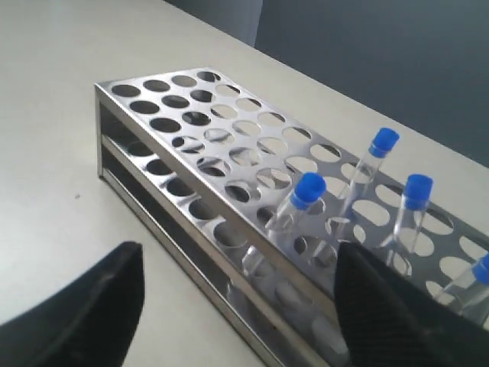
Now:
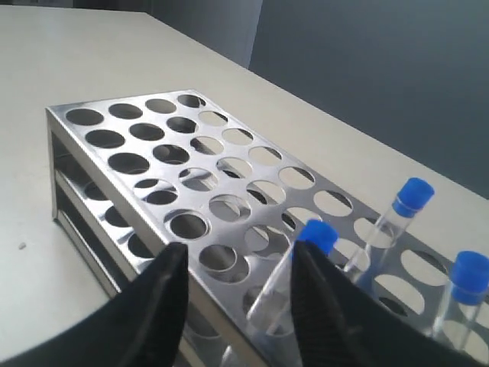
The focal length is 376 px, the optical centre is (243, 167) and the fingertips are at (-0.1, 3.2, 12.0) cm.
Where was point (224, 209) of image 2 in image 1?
[240, 157]
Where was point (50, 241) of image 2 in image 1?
[99, 193]
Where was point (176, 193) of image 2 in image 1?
[203, 147]
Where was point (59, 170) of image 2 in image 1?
[105, 135]
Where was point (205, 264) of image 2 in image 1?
[229, 192]
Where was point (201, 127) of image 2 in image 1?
[218, 97]
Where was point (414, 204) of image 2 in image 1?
[385, 147]
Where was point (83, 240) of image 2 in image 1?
[126, 190]
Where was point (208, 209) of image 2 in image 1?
[229, 157]
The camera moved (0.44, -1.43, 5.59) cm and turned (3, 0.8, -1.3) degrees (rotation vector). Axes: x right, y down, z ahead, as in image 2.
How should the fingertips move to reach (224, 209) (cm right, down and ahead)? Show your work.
In image 1: (240, 157)
Lens distortion: small
Without the rotation = (240, 157) rotated by (-3, -0.8, 1.3) degrees = (235, 177)
Shift in y = 177 - 209 = -32 px
Pixels from centre = 177 - 167 = 10 px
Depth = (focal length × move down - pixels from centre × move ahead) / shift = (376 × (-1.43) - 10 × 5.59) / (-32) = (-537.68 - 55.9) / (-32) = -593.58 / (-32) = 18.5 cm
Right of the camera = (x - centre x) × depth / focal length = (224 - 243) × 18.5 / 376 = -0.9 cm
Down from the camera = (y - centre y) × depth / focal length = (209 - 167) × 18.5 / 376 = 2.1 cm
From the fingertips = (right, down, depth) - fingertips = (-0.9, 2.1, 18.5) - (-0.1, 3.2, 12.0) = (-0.8, -1.1, 6.5) cm
Between the fingers? no
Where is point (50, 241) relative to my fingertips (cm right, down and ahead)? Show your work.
In image 1: (99, 193)
Lens distortion: small
Without the rotation = (99, 193) rotated by (-3, -0.8, 1.3) degrees = (91, 210)
Shift in x = 91 - 50 = 41 px
Pixels from centre = 91 - 243 = -152 px
Depth = (focal length × move right - pixels from centre × move ahead) / shift = (376 × 0.44 - (-152) × 5.59) / 41 = (165.44 - (-849.68)) / 41 = 1015.12 / 41 = 24.8 cm
Right of the camera ≈ -12.5 cm
Down from the camera ≈ 4.9 cm
From the fingertips = (right, down, depth) - fingertips = (-12.5, 4.9, 24.8) - (-0.1, 3.2, 12.0) = (-12.4, 1.7, 12.8) cm
Between the fingers? no
